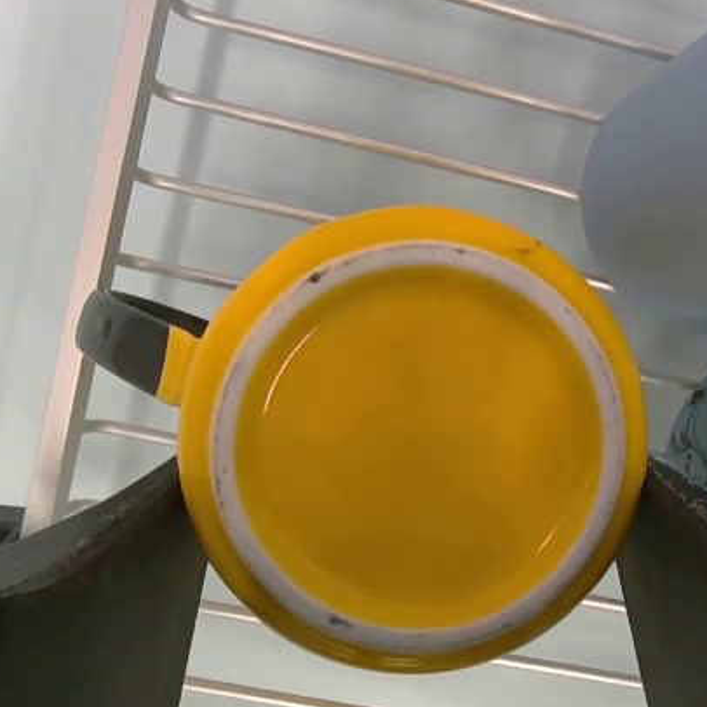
will need to grip the yellow mug seen at column 411, row 424, how wide is it
Answer in millimeters. A rough figure will do.
Answer:
81 millimetres.
Depth-wise, which is further back, the yellow mug seen at column 411, row 424 or the dish rack seen at column 296, row 93?
Answer:
The dish rack.
I'd like to know the distance between the dish rack seen at column 296, row 93 and the yellow mug seen at column 411, row 424. Answer in millimeters. A rough figure will do.
Answer:
162 millimetres.
